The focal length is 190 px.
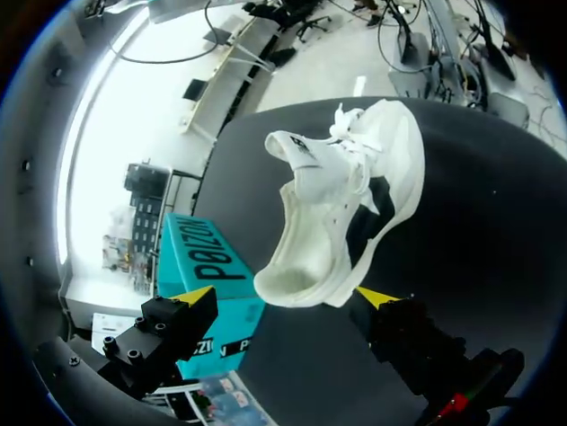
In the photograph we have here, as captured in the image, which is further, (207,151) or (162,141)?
(207,151)

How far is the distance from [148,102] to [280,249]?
3.045 meters

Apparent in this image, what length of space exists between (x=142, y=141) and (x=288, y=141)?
9.731ft

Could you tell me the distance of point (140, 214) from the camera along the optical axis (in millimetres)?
2105

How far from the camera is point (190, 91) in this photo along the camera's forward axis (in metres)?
2.036

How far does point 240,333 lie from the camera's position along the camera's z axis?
0.322 meters

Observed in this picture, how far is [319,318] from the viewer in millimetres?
251

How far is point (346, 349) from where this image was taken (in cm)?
20.6

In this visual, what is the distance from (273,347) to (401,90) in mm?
1174

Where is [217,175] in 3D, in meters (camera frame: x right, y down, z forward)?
(-0.237, -0.135, 0.648)

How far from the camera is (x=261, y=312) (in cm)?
33.7

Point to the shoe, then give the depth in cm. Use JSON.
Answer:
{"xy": [348, 208], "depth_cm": 15.4}

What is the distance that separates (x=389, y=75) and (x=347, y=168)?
3.127 feet

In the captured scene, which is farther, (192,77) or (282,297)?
(192,77)

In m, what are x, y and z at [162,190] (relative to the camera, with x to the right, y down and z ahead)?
(-1.653, -0.322, 2.198)

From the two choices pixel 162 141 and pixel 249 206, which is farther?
pixel 162 141

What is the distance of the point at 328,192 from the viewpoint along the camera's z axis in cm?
14.3

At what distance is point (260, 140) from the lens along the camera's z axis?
477 millimetres
